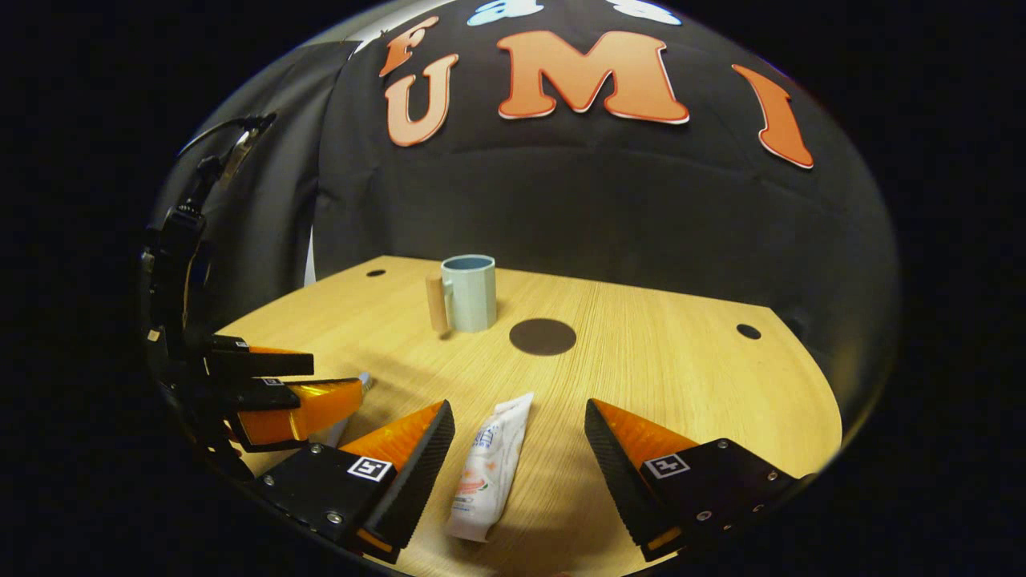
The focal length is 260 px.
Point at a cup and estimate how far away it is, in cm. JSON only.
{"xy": [469, 292], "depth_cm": 33.8}
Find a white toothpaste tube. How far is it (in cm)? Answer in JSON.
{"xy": [490, 465], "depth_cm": 15.8}
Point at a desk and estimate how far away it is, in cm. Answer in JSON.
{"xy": [681, 377], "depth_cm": 26.0}
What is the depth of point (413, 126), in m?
0.476
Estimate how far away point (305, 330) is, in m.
0.357
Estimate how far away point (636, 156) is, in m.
0.346
